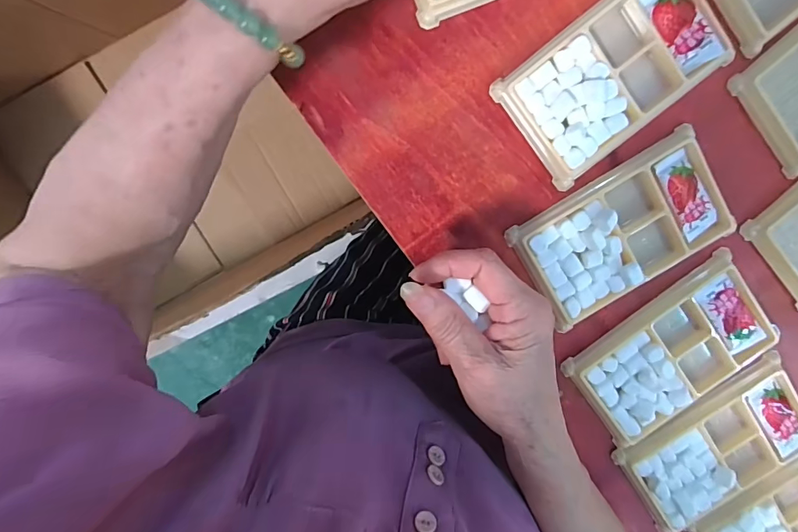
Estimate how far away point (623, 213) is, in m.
0.28
